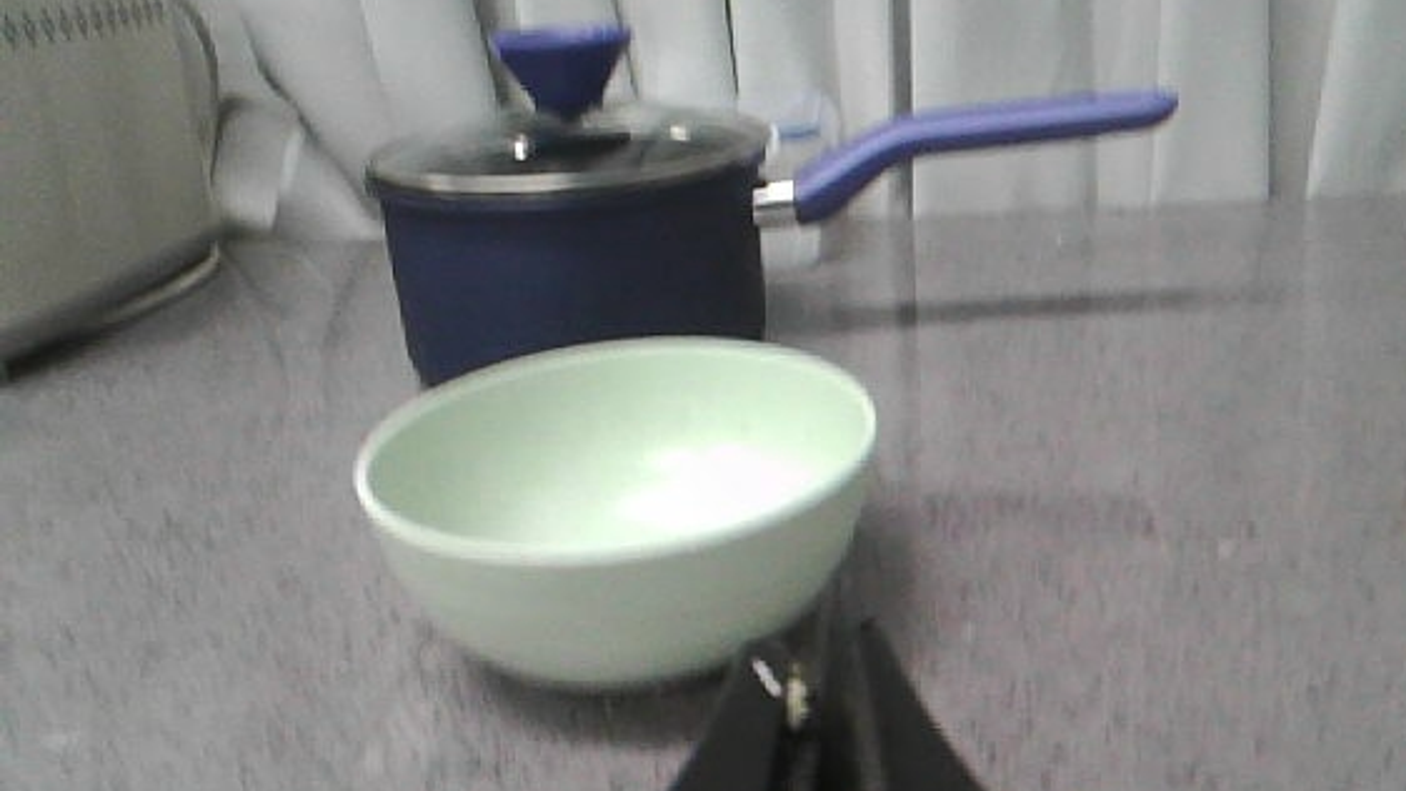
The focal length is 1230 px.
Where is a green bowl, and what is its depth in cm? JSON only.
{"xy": [609, 514], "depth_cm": 38.2}
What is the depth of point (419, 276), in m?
0.492
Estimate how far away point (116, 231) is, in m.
0.626
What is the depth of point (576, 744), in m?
0.296
